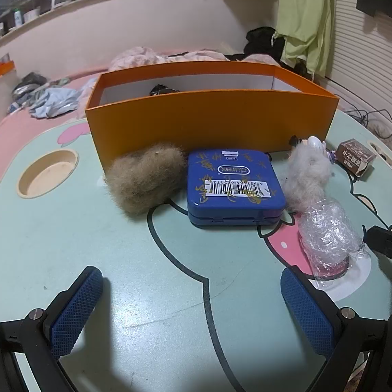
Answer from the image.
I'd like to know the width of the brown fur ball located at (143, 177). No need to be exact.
6 centimeters.
